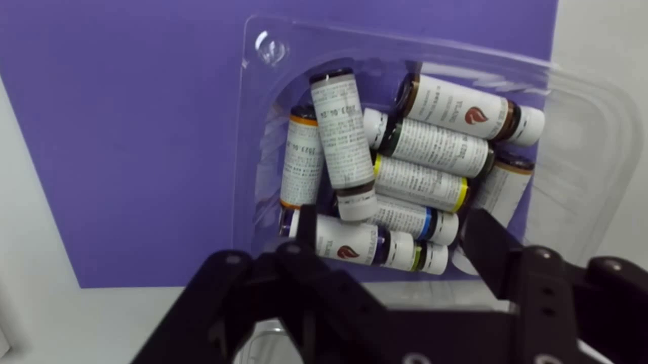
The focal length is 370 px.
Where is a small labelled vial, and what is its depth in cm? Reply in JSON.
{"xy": [439, 102], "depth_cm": 19.1}
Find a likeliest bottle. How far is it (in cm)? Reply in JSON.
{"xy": [358, 243], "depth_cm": 20.9}
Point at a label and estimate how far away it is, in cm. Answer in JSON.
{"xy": [334, 91], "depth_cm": 17.8}
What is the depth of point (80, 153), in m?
0.241
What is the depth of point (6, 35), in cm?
21.5
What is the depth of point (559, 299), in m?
0.091
